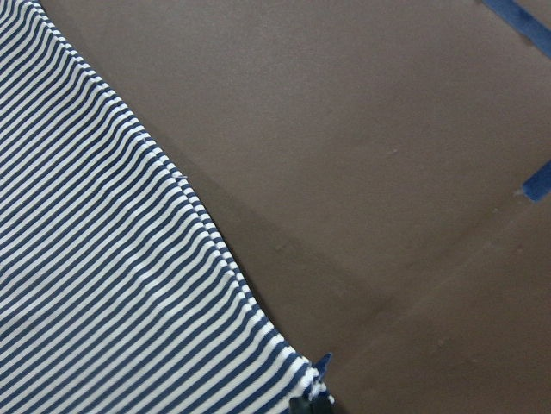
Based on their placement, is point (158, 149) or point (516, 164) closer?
point (516, 164)

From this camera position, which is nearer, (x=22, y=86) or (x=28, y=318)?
(x=28, y=318)

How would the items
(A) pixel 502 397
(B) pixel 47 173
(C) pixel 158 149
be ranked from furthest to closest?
(B) pixel 47 173
(C) pixel 158 149
(A) pixel 502 397

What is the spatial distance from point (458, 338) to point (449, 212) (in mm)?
58

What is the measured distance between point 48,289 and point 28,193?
0.196 feet

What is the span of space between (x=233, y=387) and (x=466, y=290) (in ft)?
0.37

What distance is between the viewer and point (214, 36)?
0.745ft

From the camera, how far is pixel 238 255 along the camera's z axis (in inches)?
8.15

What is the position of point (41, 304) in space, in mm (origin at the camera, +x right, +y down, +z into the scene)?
(-127, 54, 216)

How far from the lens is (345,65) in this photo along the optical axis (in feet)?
0.69

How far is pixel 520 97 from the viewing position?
0.19 metres

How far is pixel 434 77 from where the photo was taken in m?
0.20

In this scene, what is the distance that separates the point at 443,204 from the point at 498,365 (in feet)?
0.25

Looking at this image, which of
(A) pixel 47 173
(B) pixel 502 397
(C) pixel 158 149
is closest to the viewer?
(B) pixel 502 397

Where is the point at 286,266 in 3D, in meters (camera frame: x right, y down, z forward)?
(0.005, 0.031, 0.201)

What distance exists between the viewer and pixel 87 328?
205 millimetres

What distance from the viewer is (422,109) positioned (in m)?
0.20

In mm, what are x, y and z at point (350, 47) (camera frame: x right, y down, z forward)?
(39, -84, 210)

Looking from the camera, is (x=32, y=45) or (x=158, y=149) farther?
(x=32, y=45)

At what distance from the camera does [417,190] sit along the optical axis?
19.3 cm

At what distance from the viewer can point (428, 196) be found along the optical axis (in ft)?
0.63

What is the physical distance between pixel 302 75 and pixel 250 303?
121 millimetres

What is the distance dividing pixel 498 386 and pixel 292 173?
0.14m
